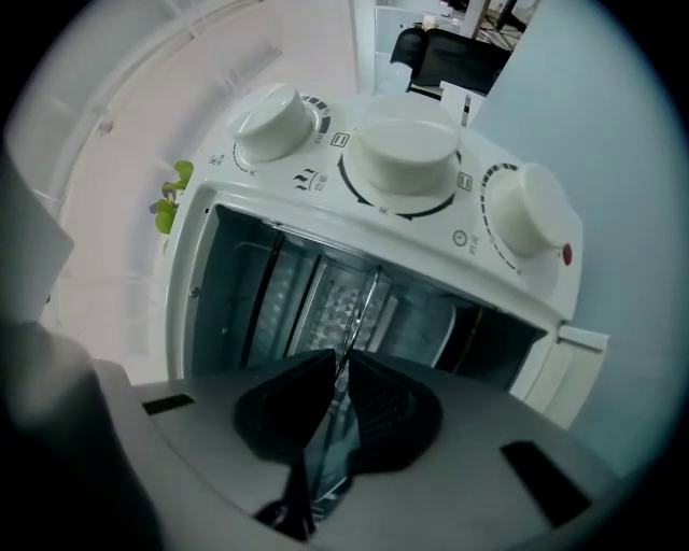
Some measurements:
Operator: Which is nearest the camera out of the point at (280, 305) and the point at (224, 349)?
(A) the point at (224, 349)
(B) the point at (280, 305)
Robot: (A)
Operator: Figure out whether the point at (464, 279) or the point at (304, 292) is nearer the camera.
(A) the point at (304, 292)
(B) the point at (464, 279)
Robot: (B)
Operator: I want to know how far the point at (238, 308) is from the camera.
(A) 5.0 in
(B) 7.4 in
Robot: (A)
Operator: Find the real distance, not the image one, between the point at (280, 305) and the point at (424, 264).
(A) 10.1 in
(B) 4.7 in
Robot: (A)
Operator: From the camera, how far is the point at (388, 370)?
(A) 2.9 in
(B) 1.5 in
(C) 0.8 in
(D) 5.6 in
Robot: (A)
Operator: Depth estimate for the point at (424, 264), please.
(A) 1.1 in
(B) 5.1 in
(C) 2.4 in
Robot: (C)
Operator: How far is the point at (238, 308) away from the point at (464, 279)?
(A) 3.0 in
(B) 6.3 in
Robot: (B)
